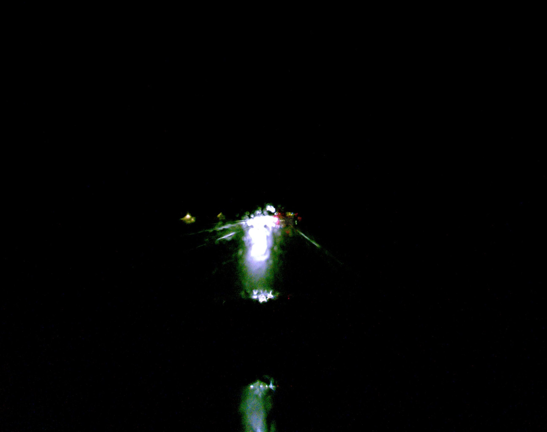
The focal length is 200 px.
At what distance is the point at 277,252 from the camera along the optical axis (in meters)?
8.38

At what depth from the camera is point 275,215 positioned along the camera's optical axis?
26.6m

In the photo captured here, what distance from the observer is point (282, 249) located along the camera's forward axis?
874 cm

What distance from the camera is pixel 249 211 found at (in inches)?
3063

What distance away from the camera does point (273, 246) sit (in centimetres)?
979

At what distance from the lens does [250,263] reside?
6818 mm

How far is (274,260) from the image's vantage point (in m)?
6.95

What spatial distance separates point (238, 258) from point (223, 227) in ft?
69.6

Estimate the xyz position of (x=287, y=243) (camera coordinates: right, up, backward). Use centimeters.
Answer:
(55, -150, -1061)

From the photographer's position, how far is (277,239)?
494 inches

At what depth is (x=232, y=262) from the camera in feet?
21.7

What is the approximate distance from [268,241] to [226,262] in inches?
194

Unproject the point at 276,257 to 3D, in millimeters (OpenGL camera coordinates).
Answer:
(-12, -1509, -7327)

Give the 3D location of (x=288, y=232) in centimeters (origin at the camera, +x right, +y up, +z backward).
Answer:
(144, -232, -2659)
